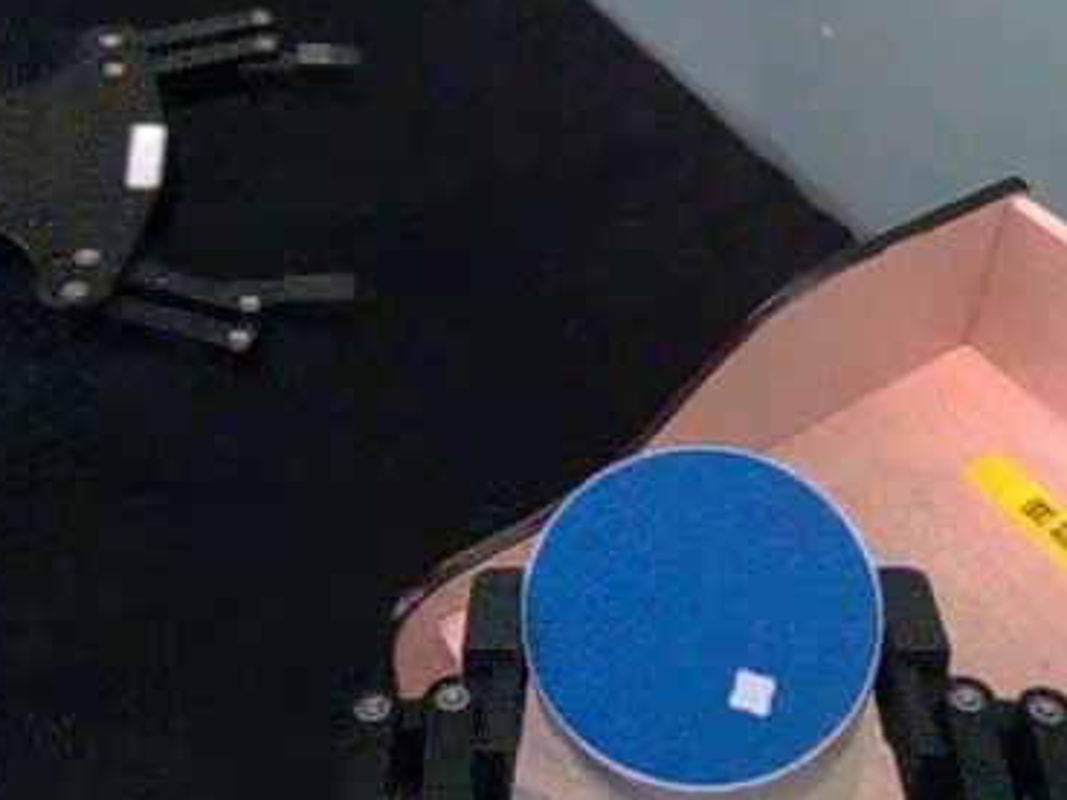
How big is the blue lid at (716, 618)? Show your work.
Actual size ≈ 4.6 cm
Edges: (526, 618), (879, 618)
Apparent size = 879 − 526 = 353 px
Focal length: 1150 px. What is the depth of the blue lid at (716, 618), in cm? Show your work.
Distance from the camera = focal length × actual size / apparent size = 1150 × 4.6 / 353 = 15.0 cm
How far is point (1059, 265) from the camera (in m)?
0.295
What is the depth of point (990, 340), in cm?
32.7
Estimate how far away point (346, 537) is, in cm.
37.3
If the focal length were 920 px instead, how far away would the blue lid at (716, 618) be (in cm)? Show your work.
Distance from the camera = focal length × actual size / apparent size = 920 × 4.6 / 353 = 12.0 cm
